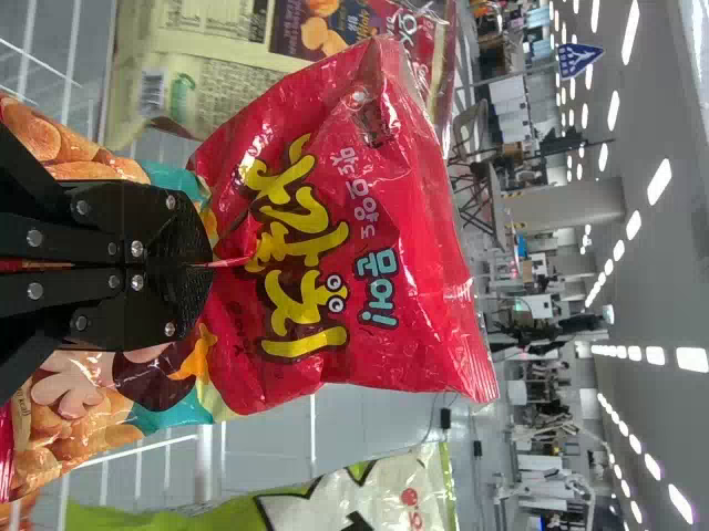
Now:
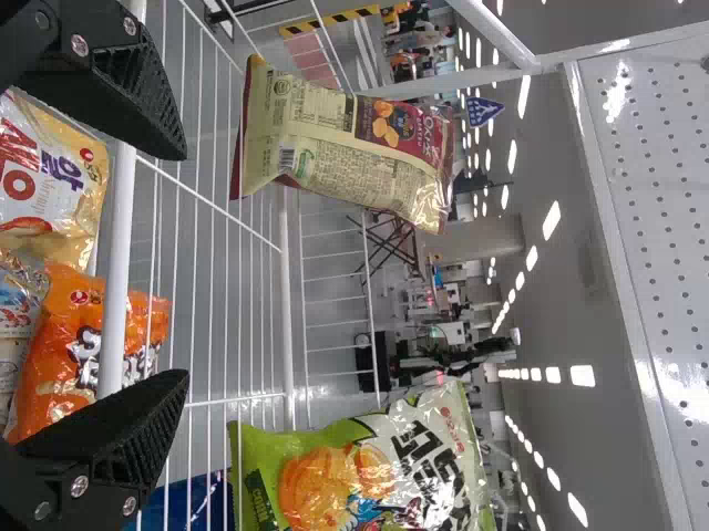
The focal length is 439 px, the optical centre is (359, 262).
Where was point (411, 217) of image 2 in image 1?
hidden
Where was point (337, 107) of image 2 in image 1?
[239, 4]
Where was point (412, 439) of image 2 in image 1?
out of view
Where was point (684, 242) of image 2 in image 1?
out of view
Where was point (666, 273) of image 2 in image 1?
out of view
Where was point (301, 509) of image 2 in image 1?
out of view
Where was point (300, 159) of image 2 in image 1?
[173, 91]
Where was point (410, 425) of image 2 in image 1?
[344, 520]
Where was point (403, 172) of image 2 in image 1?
hidden
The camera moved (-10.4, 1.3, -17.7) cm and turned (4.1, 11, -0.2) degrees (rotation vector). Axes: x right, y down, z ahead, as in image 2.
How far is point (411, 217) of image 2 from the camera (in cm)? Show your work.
Same point in image 1: hidden, so can't triangulate
Depth ≈ 48.6 cm
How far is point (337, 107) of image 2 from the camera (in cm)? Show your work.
Same point in image 1: (239, 4)
Lens distortion: small
Without the rotation = (239, 4) rotated by (-4.1, -11, 0.2) degrees = (150, 27)
Disparity in x = 150 - 337 = -187 px
Pixels from centre = 150 - 359 = -209 px
Depth = (focal length * move right - pixels from centre * move ahead) / disparity = (439 * (-10.4) - (-209) * (-17.7)) / (-187) = (-4565.6 - 3699.3) / (-187) = -8264.9 / (-187) = 44.2 cm
